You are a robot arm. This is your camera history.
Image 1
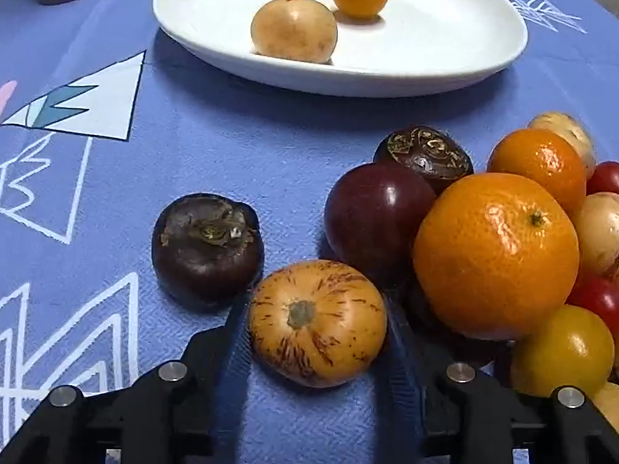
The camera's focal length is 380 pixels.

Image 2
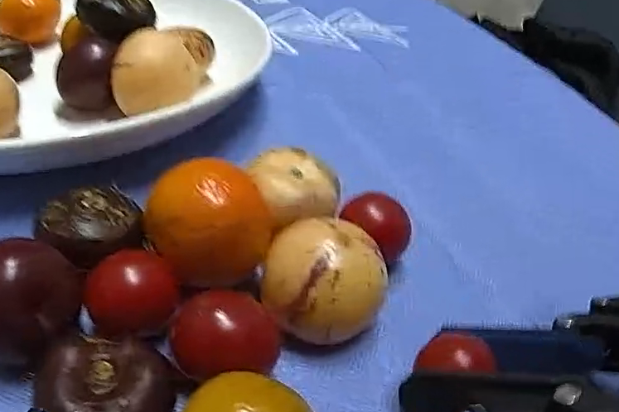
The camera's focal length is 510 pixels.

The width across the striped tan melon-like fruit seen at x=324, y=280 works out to 4.1 cm.
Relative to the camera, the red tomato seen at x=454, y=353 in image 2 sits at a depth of 14.3 cm.
